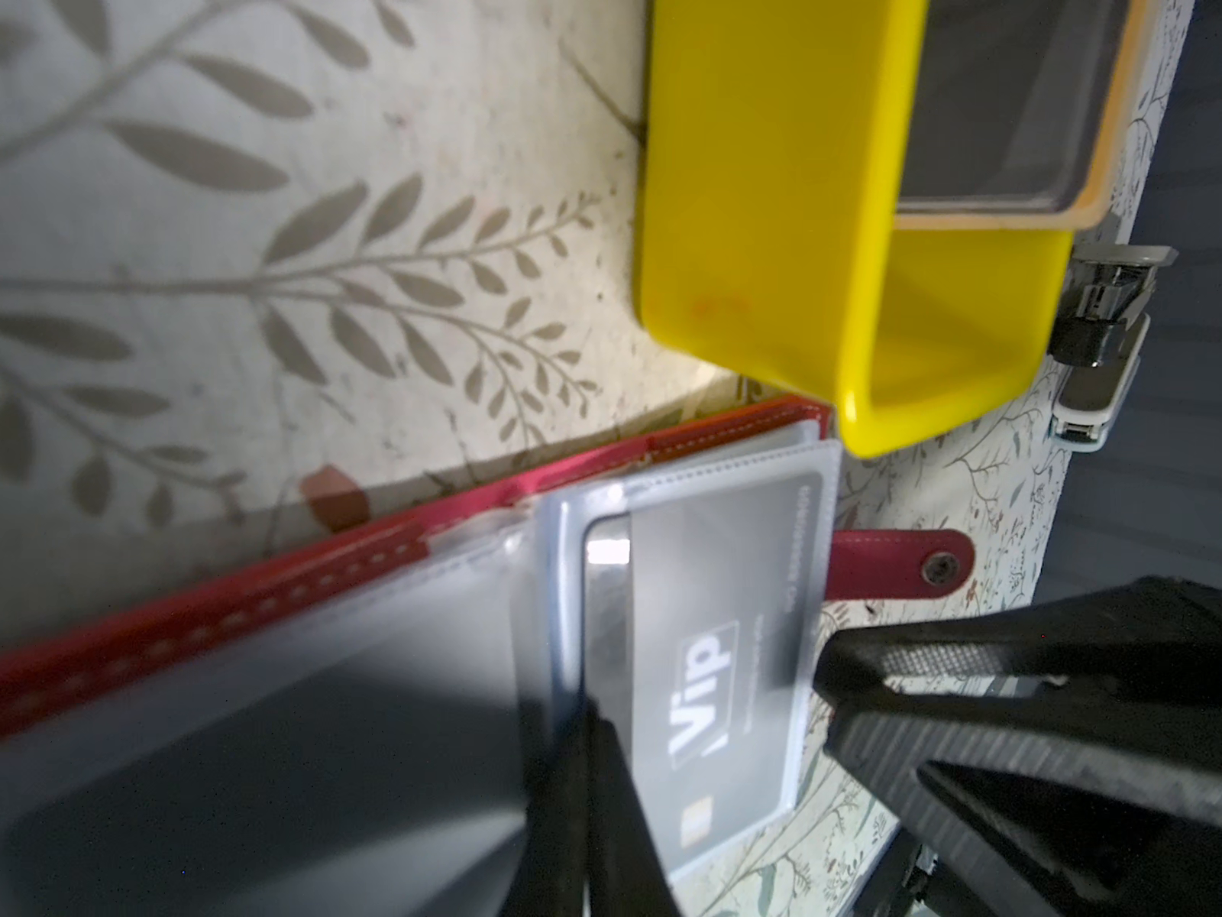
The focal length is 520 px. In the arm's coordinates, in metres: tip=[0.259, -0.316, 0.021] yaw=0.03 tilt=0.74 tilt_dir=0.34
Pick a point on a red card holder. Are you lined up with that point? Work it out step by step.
Red card holder: at (89, 659)
Going straight down, the gripper lands at: (564, 733)
Gap right in the picture ≈ -0.060 m
Gap up in the picture ≈ 0.044 m
Picture right, in the arm's axes = (cos(yaw), sin(yaw)) = (cos(0.03), sin(0.03)) = (1.000, 0.030)
Picture up, in the arm's axes = (-sin(yaw), cos(yaw)) = (-0.030, 1.000)
Move = gap right × picture right + gap up × picture up = -0.060 × (1.000, 0.030) + 0.044 × (-0.030, 1.000) = (-0.061, 0.042) m
Target = tip + move = (0.259, -0.316) + (-0.061, 0.042) = (0.198, -0.274) m
Distance to move = √((-0.061)² + 0.042²) = 0.074 m
Lined up (within 0.02 m)? 0.074 ≥ 0.02, so no
